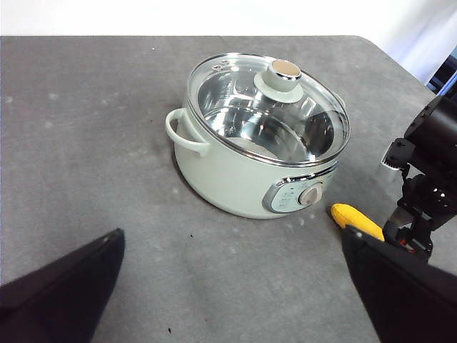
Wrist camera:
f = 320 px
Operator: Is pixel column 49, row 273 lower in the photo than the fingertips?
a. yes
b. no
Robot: a
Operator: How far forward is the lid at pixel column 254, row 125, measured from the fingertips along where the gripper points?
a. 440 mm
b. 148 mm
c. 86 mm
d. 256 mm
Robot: a
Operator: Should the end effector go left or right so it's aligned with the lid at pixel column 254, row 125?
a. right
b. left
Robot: a
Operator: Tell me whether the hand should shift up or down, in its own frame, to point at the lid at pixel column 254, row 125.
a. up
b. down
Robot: b
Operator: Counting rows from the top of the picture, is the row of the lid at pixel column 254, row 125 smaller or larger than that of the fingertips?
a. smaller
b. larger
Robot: a
